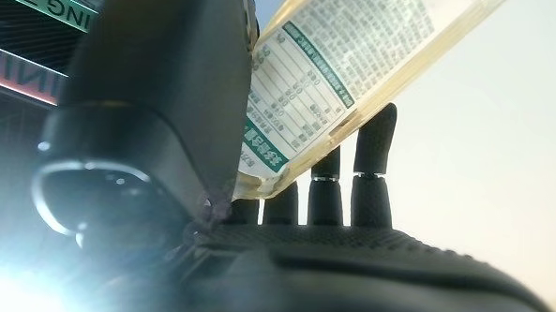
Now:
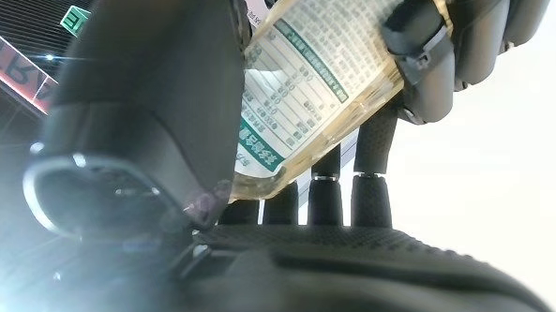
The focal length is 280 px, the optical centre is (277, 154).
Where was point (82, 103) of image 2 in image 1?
on the gripper
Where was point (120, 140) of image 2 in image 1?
on the gripper
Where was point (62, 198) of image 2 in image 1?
on the gripper
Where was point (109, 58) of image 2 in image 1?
on the gripper
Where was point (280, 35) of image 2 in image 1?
moved
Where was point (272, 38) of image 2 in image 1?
moved
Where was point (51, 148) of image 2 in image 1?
on the gripper
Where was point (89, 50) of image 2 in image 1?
on the gripper
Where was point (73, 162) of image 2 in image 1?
on the gripper
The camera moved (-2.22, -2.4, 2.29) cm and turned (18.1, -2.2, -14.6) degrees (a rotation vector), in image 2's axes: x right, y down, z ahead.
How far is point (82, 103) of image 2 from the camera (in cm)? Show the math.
Same point in image 1: it moves with the camera, so can't triangulate
Depth by eye ≈ 4.5 cm
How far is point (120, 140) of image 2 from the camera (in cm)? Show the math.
Same point in image 1: it moves with the camera, so can't triangulate
Depth by eye ≈ 4.4 cm
